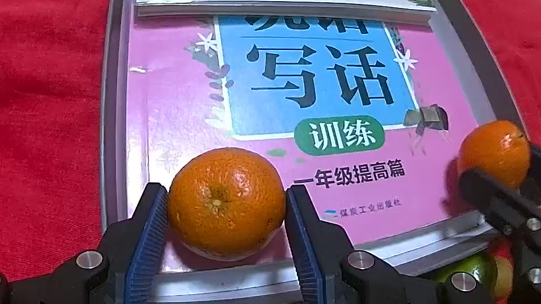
Estimate the orange at column 228, row 202's real width, not how big it looks in the image. (in centimeters) A rough figure will do. Leave out the unit. -> 4
What distance separates the orange at column 228, row 202 from the camera in centimeters? A rough figure will do. Leave out the unit. -> 11
